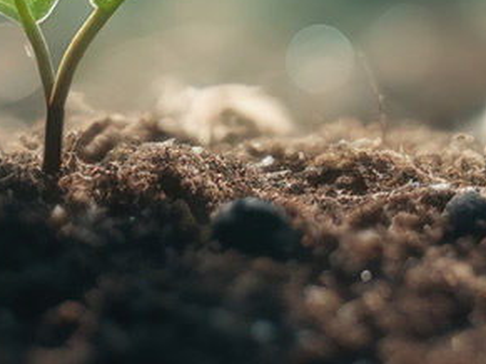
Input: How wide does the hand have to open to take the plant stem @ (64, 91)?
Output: I'd put it at 0.2 centimeters.
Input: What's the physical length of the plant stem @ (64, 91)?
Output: Probably 2.1 centimeters.
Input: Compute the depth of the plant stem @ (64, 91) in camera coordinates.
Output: Somewhere near 22.1 centimeters.
